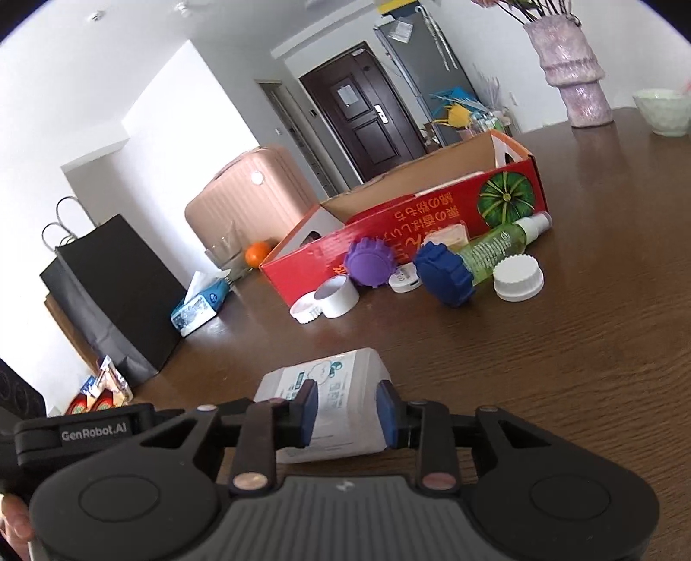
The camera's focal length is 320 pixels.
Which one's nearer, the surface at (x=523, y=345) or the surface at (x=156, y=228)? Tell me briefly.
The surface at (x=523, y=345), I think.
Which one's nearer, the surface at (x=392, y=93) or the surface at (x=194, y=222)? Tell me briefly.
The surface at (x=194, y=222), I think.
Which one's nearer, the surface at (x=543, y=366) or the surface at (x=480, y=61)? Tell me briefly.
The surface at (x=543, y=366), I think.
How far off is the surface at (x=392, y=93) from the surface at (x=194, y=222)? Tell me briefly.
Close to 430.9 cm.
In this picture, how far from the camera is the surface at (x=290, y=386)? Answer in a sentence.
It's about 17.7 cm away.
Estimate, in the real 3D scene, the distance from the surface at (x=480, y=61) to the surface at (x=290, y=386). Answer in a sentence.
The distance is about 239.8 cm.
